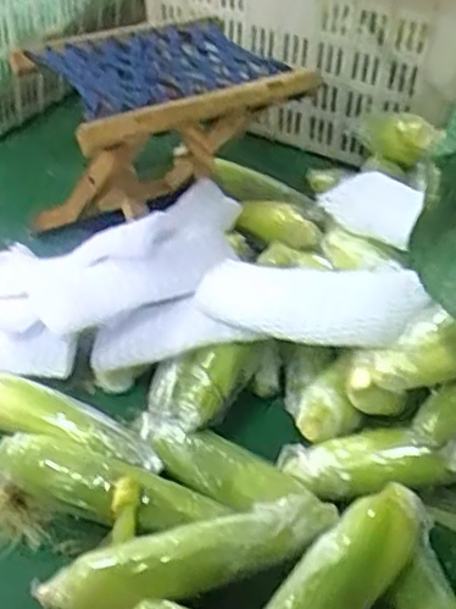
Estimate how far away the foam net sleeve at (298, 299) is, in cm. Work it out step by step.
Edge pixels: (194, 294), (430, 303)
Physical size ≈ 21.9 cm
Size in pixels = √((430 − 194)² + (303 − 294)²) = 236 px
Focal length ≈ 730 px
Depth = focal length × physical size / size in pixels = 730 × 21.9 / 236 = 67.7 cm
